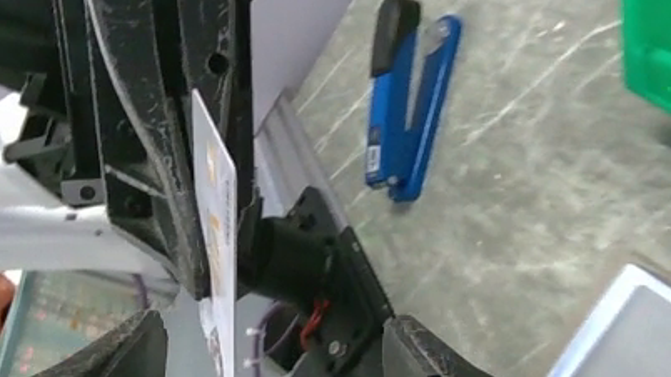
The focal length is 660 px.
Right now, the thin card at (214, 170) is 4.8 centimeters from the gripper tips.
